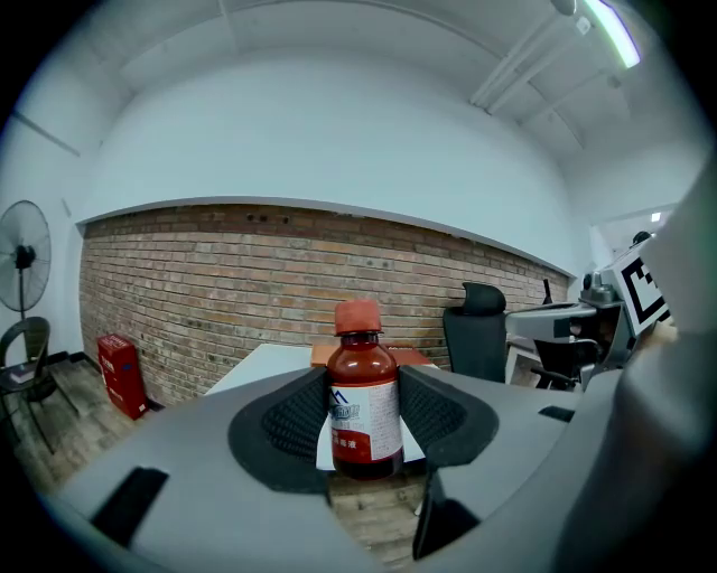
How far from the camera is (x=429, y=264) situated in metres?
0.89

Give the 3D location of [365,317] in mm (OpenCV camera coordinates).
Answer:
(3, 19, 97)

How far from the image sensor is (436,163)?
28.80 inches

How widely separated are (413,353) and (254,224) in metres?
0.98

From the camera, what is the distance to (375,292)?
83.4 cm

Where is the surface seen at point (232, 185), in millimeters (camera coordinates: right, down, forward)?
(-566, -447, 581)

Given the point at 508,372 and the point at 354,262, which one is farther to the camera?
the point at 508,372

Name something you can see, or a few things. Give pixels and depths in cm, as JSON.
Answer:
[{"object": "small brown bottle", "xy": [363, 402], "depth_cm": 7.8}]

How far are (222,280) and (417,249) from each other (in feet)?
3.33

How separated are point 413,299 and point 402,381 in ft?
2.71

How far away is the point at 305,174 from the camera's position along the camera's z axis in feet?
2.08

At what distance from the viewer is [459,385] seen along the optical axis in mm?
59

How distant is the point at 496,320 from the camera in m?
0.80

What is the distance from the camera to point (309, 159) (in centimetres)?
63.5

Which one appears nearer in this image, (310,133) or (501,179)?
(310,133)

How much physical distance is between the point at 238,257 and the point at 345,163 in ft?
2.21

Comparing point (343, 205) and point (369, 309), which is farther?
point (343, 205)

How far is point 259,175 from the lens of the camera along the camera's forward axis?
0.60m
